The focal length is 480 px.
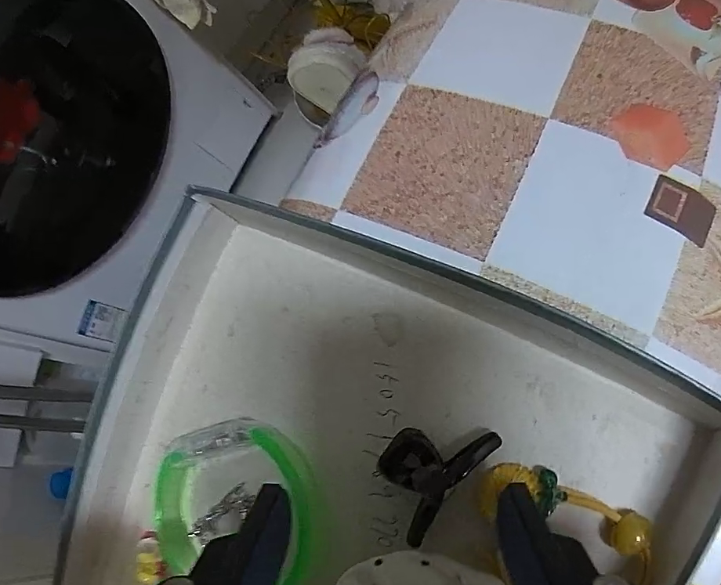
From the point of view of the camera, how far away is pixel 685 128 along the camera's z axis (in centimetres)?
14.9

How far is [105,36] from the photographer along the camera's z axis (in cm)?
59.6

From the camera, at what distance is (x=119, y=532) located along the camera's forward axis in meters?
0.20

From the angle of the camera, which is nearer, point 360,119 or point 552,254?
point 552,254

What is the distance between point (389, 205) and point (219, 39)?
1.05m

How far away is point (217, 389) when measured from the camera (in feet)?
0.63

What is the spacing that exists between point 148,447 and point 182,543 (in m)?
0.05

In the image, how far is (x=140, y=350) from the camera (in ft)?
0.62

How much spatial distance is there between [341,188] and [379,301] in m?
0.06

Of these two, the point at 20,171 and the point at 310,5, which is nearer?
the point at 20,171

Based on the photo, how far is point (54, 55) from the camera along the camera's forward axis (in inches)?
21.11

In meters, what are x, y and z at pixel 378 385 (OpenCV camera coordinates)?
(0.006, 0.032, 0.164)

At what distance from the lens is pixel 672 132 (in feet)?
0.50

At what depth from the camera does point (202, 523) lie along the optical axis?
174 mm

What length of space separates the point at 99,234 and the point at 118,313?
0.542ft

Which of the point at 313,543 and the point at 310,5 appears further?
the point at 310,5

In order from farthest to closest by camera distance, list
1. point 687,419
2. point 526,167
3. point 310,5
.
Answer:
point 310,5 > point 526,167 > point 687,419

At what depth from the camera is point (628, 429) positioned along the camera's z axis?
5.07 inches

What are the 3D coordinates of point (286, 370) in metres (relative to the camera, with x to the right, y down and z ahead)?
(-0.028, 0.029, 0.181)

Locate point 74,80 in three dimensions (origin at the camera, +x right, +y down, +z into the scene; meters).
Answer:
(-0.426, -0.337, 0.584)

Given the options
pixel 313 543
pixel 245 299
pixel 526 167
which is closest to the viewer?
pixel 313 543

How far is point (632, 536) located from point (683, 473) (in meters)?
0.03

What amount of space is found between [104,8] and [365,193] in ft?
2.24
